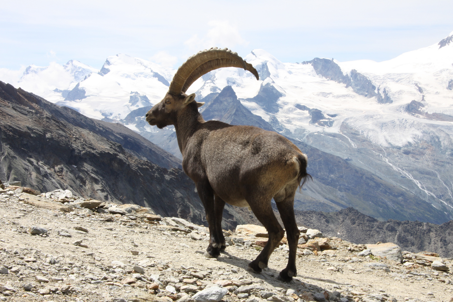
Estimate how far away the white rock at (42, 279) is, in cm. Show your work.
Endpoints: (35, 278), (49, 281)
Physical span ~ 25.0 cm
Apparent span = sqrt((49 - 35)**2 + (281 - 278)**2) = 14 px
Focal length ~ 370 px
Depth = focal length * physical span / apparent span = 370 * 25.0 / 14 = 660.7 cm
